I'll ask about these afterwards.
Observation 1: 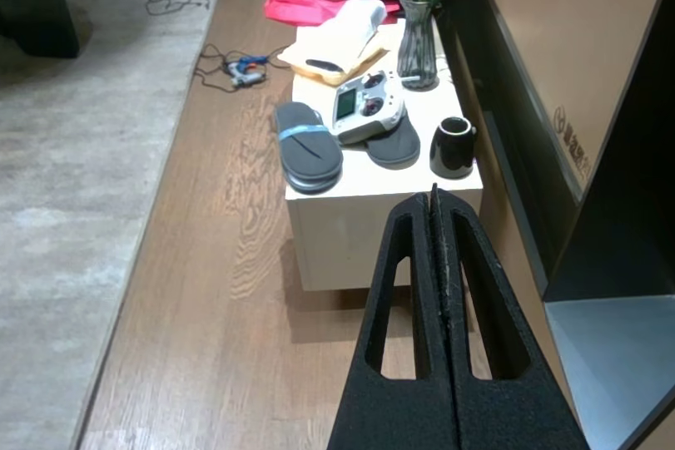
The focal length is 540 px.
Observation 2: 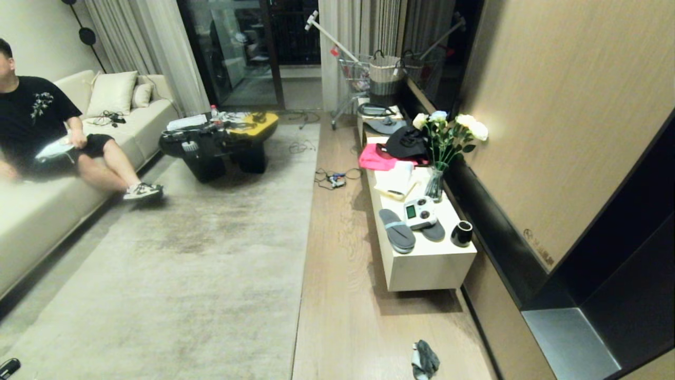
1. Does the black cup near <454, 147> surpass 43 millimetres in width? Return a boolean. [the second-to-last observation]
True
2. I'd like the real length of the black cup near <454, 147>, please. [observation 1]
121 millimetres
